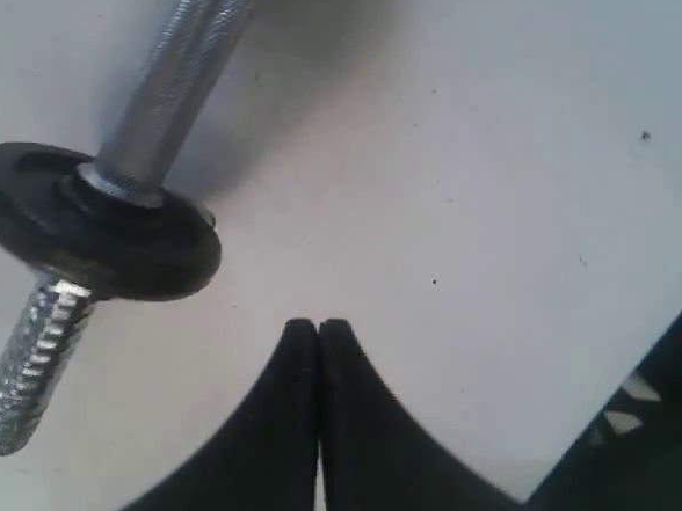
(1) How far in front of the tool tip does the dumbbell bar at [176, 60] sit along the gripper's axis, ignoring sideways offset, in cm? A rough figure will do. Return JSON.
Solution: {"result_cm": 10}
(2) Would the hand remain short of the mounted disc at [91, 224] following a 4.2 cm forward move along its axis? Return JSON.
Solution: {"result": true}
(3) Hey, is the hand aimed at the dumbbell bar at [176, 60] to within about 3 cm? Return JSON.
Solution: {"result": false}
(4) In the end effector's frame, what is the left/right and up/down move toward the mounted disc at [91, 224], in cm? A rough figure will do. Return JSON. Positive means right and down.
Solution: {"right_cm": -7, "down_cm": 0}
